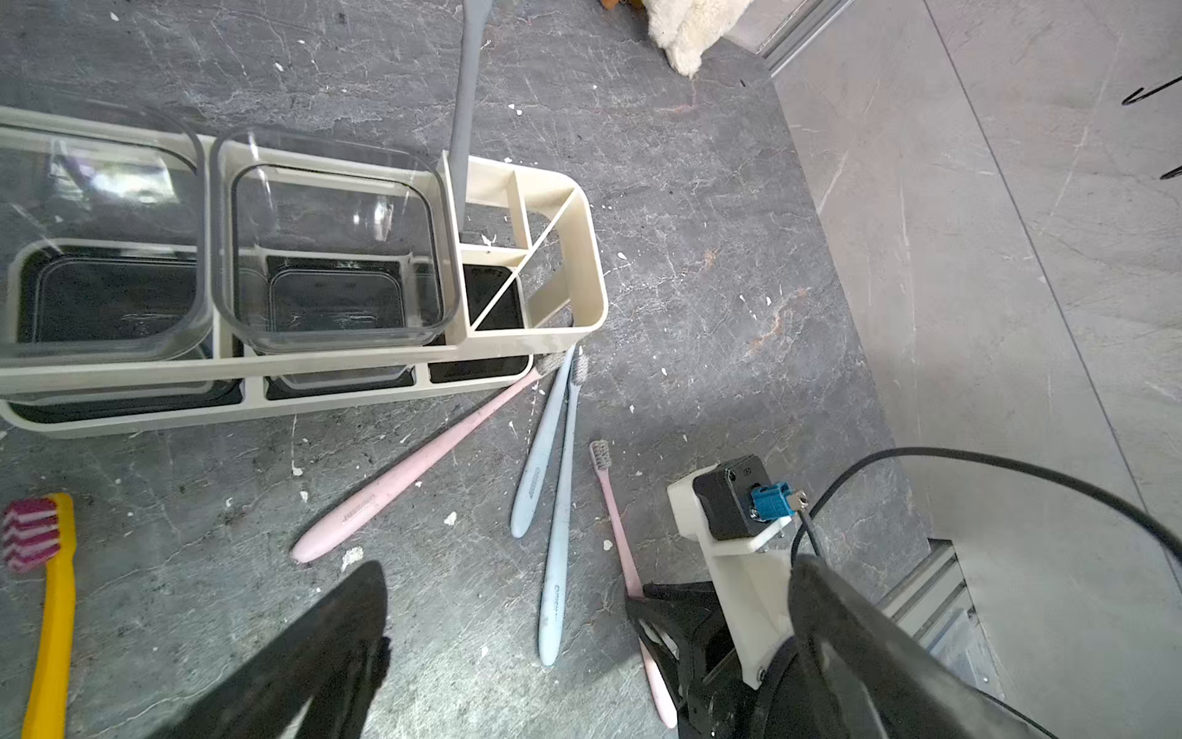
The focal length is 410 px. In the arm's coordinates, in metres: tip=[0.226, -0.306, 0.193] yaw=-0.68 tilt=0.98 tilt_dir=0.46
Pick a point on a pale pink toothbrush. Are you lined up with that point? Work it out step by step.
Pale pink toothbrush: pixel (371, 499)
Spot straight below the gripper: (425, 555)
Error right in the image ≈ -0.033 m
Error up in the image ≈ 0.027 m
Image right, in the arm's axes = (cos(yaw), sin(yaw)) = (cos(-0.68), sin(-0.68)) = (0.778, -0.629)
Image up, in the arm's axes = (-sin(yaw), cos(yaw)) = (0.629, 0.778)
Move = error right × image right + error up × image up = -0.033 × (0.778, -0.629) + 0.027 × (0.629, 0.778) = (-0.009, 0.042) m
New position = tip + move = (0.226, -0.306) + (-0.009, 0.042) = (0.217, -0.264) m
Length of the move = √((-0.009)² + 0.042²) = 0.043 m
Lined up (within 0.02 m)? 0.043 ≥ 0.02, so no
